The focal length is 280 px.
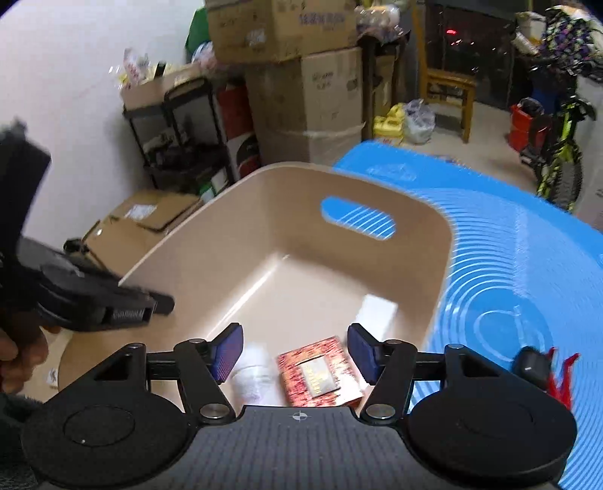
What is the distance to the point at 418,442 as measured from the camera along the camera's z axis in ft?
0.145

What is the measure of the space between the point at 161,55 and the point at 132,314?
4.013 feet

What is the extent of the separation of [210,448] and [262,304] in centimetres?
25.6

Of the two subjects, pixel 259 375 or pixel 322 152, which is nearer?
pixel 259 375

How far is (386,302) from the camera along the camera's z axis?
25.8 cm

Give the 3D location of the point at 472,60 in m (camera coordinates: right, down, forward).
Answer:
(1.696, -2.000, 1.791)

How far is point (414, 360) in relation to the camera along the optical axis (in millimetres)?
81

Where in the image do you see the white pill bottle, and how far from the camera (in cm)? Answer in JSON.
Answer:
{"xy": [249, 381], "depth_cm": 24.1}

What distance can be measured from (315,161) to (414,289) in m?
0.760

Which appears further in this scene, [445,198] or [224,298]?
[445,198]

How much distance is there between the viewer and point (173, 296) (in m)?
0.233

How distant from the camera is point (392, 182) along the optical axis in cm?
43.6

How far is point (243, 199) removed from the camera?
0.870 ft

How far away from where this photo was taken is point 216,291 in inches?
10.88

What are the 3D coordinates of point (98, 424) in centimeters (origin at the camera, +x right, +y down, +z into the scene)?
(-4.4, 3.5, 4.3)

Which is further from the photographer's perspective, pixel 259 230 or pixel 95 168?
pixel 95 168

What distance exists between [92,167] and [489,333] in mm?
1208

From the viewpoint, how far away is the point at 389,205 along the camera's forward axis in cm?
24.0

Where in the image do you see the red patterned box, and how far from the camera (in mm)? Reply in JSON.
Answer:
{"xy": [319, 373], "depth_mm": 203}
